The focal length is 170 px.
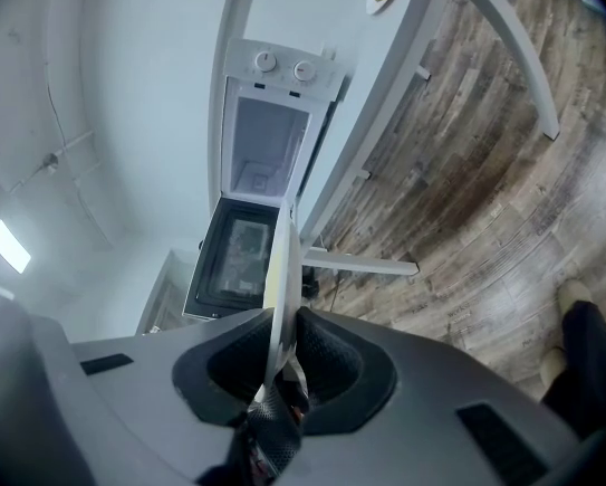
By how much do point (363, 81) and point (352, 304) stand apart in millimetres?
1446

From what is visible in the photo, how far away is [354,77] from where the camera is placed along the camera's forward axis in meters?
0.245

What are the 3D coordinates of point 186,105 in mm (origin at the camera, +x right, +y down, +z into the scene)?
(-977, -1167, 976)

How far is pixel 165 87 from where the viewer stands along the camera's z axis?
801 mm

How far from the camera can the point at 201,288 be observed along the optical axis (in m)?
0.341

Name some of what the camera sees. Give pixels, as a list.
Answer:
- plate [281,272]

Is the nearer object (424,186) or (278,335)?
(278,335)

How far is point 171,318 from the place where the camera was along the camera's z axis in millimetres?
3102

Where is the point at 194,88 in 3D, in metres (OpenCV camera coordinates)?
(-0.862, -1.249, 0.887)

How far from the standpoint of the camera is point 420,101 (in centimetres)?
82.2

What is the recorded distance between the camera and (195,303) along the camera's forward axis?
32.0 centimetres

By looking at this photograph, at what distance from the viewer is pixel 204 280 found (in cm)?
35.3

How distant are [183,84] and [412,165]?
73.35 inches

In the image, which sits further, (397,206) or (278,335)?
(397,206)

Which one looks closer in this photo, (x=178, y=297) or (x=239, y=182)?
(x=239, y=182)

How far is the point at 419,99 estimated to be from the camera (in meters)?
0.828

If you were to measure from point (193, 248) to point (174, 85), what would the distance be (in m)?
2.164

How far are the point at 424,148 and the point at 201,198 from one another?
218.4 cm
